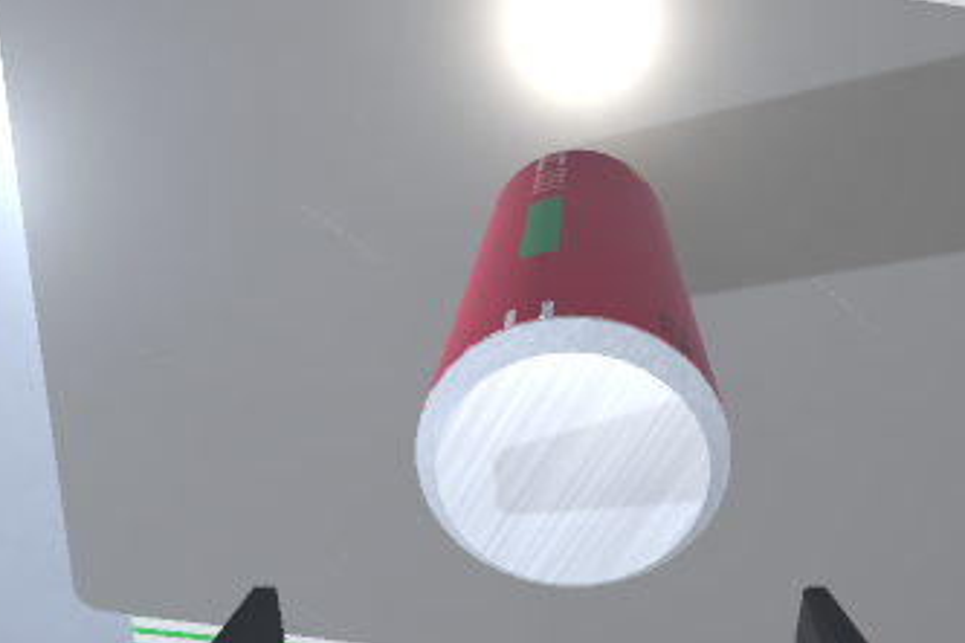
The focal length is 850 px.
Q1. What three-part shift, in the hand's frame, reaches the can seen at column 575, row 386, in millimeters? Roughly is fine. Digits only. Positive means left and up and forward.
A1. -5, 26, 22

